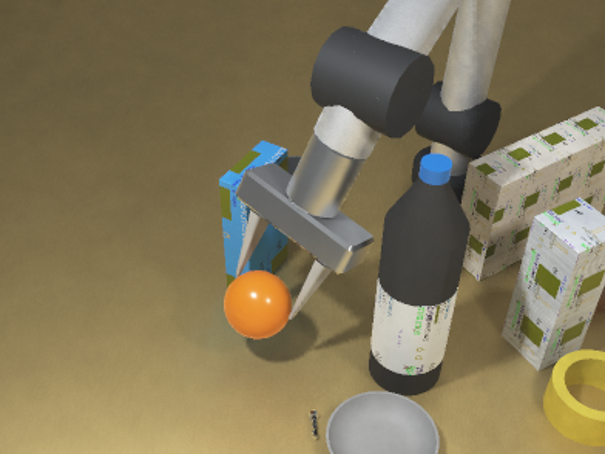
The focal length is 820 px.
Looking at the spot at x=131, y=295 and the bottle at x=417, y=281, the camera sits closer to the bottle at x=417, y=281.
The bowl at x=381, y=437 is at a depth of 92.4cm.
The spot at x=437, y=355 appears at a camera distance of 94.3cm.
